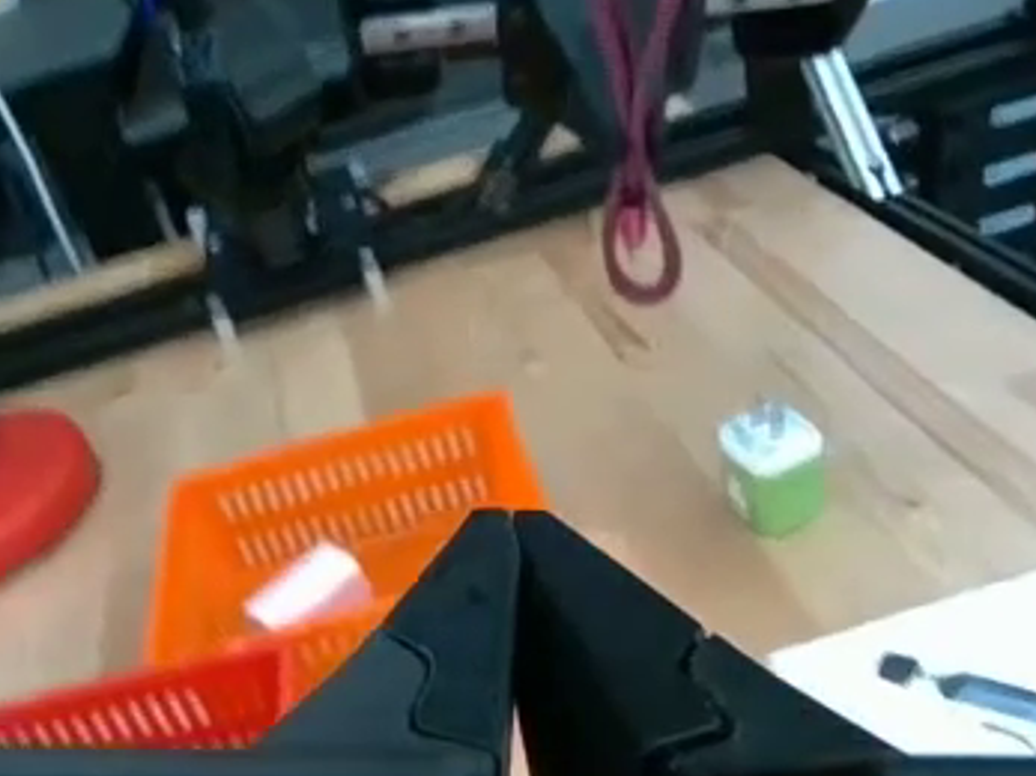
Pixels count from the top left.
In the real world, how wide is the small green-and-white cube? Roughly 1.5 in.
